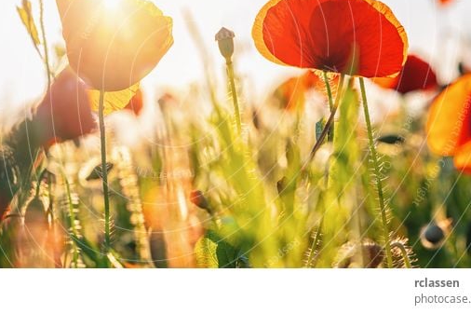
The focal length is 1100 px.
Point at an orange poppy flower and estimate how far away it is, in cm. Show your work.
Position in the image: (330, 33)
Endpoints: (256, 20), (407, 46)
Size in pixels = sqrt((407 - 256)**2 + (46 - 20)**2) = 153 px
Actual size ~ 7.0 cm
Distance from the camera = focal length * actual size / size in pixels = 1100 * 7.0 / 153 = 50.3 cm
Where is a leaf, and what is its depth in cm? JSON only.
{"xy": [28, 19], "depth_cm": 54.0}
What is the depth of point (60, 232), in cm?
56.0
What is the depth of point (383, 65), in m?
0.511
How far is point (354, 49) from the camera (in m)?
0.511
